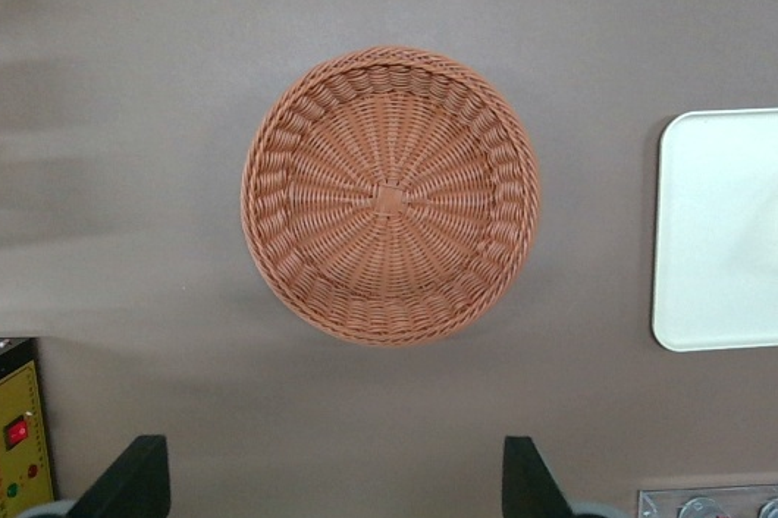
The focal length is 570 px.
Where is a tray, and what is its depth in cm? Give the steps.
Location: (731, 272)
Edges: (750, 110), (750, 347)
Apparent size = 347 - 110 = 237 px
True size ≈ 26.4 cm
Depth = focal length × true size / apparent size = 570 × 26.4 / 237 = 63.5 cm
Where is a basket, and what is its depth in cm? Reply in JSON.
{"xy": [392, 194], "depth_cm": 60.1}
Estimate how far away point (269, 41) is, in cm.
58.2
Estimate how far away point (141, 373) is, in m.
0.64
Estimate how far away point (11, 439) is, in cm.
58.3
